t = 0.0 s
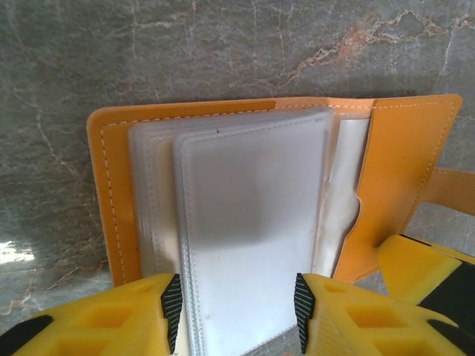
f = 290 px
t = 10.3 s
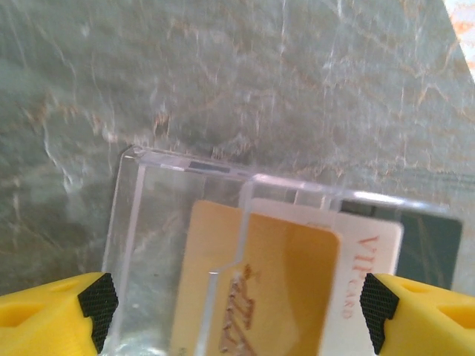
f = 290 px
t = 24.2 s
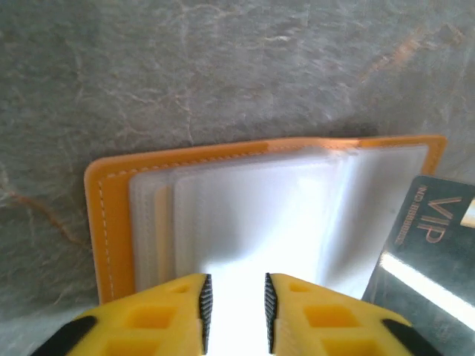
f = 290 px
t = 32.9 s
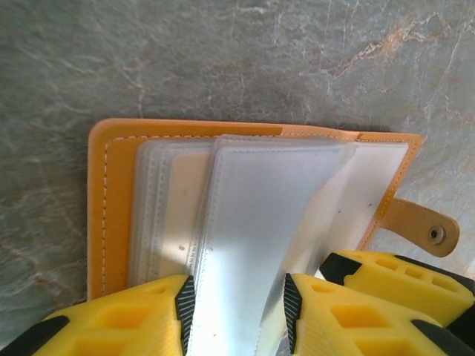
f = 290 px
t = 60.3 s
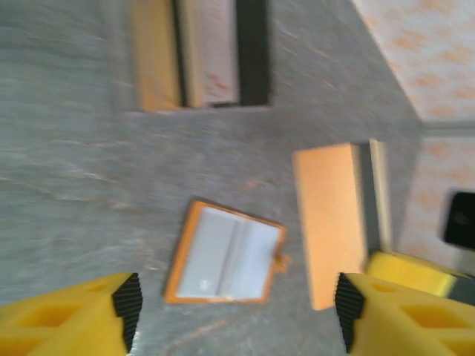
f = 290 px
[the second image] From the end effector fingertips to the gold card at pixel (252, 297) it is 0.7 in.
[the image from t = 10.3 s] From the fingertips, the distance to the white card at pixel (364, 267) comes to 1.9 in.
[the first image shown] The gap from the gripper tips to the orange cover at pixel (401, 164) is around 3.8 in.
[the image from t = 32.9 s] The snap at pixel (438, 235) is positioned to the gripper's right.
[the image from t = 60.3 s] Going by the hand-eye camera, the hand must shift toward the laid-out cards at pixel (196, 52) up.
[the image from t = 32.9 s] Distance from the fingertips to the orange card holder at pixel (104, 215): 1.8 in.
